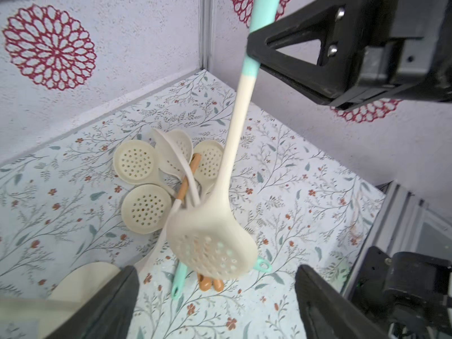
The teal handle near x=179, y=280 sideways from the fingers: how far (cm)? It comes to 7.9 cm left.
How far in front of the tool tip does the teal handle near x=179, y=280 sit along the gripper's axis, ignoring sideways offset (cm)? About 16.7 cm.
